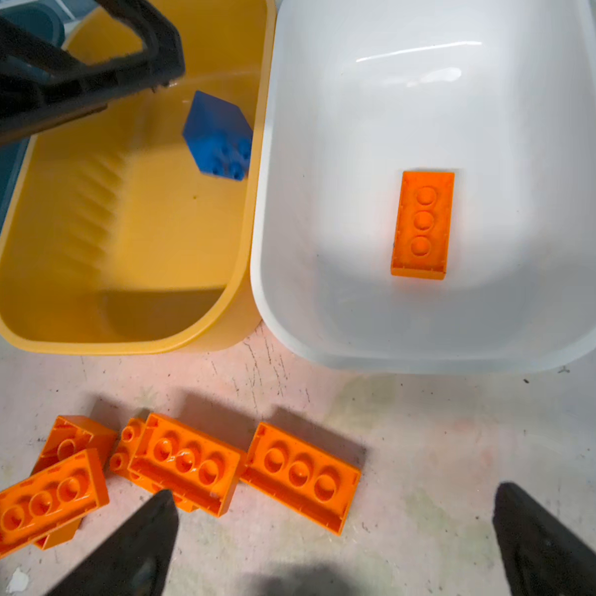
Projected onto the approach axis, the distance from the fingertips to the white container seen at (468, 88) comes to 22 cm.
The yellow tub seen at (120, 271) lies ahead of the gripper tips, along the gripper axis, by 18 cm.
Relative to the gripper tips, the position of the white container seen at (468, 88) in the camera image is higher.
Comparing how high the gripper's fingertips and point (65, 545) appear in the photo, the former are higher.
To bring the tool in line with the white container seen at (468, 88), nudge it right.
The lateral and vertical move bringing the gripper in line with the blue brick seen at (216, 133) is 8 cm to the left and 9 cm up.
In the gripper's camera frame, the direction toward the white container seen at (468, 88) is up.
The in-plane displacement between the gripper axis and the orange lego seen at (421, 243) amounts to 6 cm to the right and 3 cm up.
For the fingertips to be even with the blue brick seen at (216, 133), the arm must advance 20 cm.
